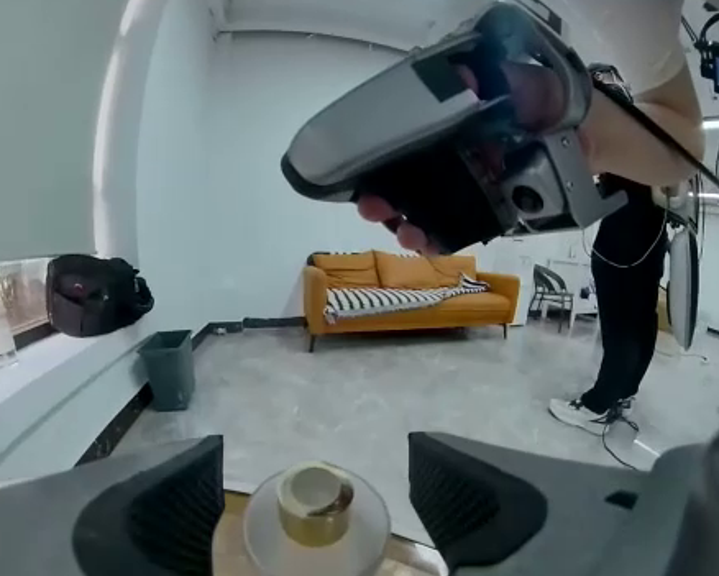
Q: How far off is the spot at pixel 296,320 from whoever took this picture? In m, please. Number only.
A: 2.230
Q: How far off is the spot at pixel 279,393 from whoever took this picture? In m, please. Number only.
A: 1.136
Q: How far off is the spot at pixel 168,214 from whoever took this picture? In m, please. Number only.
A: 1.152
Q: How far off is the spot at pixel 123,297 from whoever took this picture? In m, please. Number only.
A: 0.632
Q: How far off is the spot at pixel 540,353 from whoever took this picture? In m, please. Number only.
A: 1.851
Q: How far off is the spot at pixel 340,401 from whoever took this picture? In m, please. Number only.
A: 1.127
